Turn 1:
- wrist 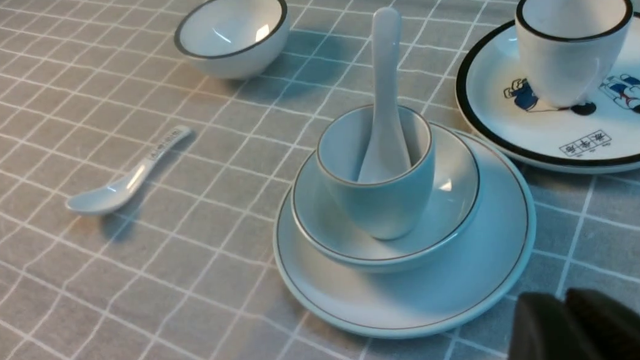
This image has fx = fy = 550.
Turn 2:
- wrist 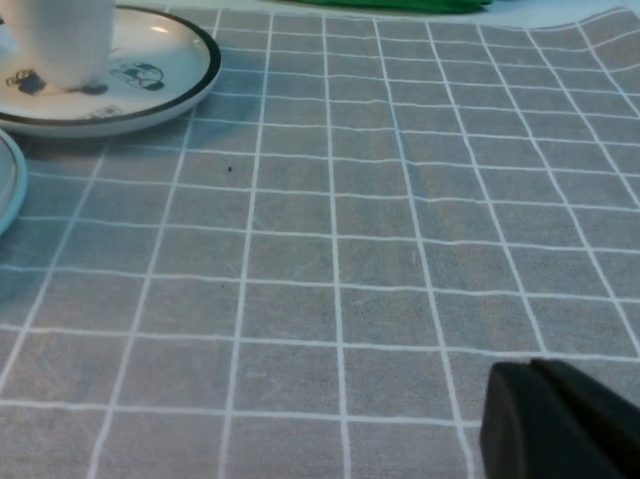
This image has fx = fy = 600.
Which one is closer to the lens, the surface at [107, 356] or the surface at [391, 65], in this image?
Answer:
surface at [107, 356]
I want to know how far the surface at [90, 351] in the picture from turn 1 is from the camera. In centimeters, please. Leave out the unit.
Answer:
39.7
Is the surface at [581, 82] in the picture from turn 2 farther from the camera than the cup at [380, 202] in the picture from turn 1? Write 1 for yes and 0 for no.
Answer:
1
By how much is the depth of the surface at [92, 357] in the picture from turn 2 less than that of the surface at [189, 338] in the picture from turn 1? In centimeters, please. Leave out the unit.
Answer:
11.7
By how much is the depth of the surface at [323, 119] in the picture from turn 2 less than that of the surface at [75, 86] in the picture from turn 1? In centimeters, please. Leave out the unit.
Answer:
18.9
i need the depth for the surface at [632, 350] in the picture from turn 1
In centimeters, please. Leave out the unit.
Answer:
8.9
